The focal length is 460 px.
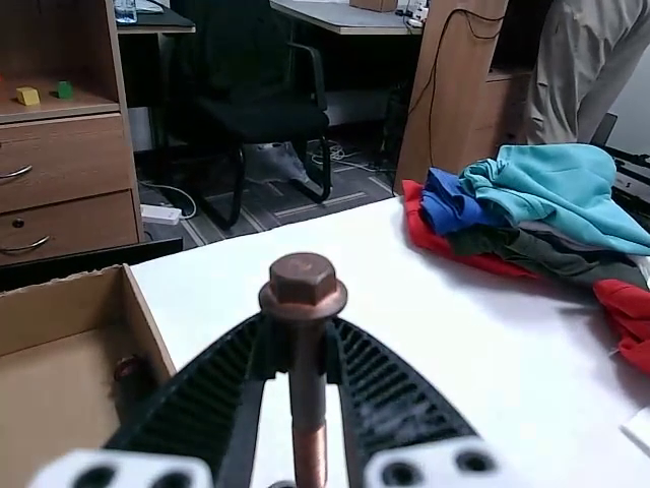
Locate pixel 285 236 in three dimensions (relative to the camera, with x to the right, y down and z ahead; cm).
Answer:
(-4.2, -0.8, 48.5)

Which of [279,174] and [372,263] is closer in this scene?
[372,263]

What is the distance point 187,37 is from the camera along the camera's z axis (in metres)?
1.827

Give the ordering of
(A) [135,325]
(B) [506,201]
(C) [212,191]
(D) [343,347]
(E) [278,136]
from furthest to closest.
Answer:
1. (C) [212,191]
2. (E) [278,136]
3. (B) [506,201]
4. (A) [135,325]
5. (D) [343,347]

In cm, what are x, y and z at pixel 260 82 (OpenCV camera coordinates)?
(-29.2, -72.4, 206.8)

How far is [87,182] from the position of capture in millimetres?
1120

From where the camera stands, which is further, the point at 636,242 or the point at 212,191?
the point at 212,191

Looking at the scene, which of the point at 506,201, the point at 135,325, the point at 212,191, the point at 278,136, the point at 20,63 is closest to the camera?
the point at 135,325

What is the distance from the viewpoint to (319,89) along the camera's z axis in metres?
2.139

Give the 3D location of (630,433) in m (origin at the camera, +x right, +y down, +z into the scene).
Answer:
(0.211, 0.131, 0.317)

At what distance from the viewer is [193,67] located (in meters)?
1.890

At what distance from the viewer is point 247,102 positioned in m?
1.986

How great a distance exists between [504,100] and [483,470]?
224.3 centimetres

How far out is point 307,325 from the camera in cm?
11.8

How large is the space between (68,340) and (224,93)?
5.819 feet

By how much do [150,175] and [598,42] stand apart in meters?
1.974

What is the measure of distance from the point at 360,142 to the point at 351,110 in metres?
0.227

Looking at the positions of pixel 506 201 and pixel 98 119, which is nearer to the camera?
pixel 506 201

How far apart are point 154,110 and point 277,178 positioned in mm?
668

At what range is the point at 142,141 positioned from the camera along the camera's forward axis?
7.025ft

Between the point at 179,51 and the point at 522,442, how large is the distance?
195.2cm

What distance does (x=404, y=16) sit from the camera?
241.9 centimetres

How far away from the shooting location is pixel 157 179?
2.205 m
